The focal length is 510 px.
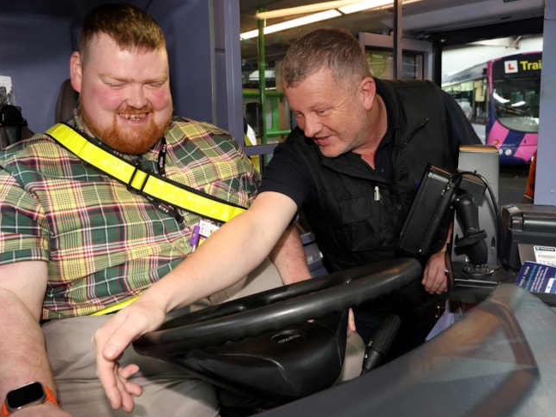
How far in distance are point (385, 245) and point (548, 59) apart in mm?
1439

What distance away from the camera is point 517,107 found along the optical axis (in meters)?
8.79

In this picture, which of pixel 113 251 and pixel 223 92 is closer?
pixel 113 251

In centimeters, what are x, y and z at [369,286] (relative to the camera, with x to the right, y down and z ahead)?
(15, 12, 82)

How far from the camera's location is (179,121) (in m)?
2.03

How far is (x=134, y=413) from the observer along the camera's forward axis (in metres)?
1.26

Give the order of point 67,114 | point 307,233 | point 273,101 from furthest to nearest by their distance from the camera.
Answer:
1. point 273,101
2. point 307,233
3. point 67,114

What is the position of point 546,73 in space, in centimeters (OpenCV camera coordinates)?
(141, -71, 259)

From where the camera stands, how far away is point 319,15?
17.7ft

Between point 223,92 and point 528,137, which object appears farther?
point 528,137

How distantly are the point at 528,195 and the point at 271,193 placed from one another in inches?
100.0

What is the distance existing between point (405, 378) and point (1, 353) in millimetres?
1079

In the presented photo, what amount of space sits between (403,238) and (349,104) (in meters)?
0.52

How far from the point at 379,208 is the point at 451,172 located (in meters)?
0.45

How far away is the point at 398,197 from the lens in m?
2.00

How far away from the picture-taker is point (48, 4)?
2335 mm

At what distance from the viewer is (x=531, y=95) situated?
8.62m

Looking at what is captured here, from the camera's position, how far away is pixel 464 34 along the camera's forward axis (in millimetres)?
7184

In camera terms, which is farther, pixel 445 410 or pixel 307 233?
pixel 307 233

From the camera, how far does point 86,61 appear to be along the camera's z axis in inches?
71.1

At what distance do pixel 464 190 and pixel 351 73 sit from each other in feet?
1.97

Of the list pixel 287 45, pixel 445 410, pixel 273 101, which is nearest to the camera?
pixel 445 410

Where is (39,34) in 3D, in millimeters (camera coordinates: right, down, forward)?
(-1085, -798, 2345)
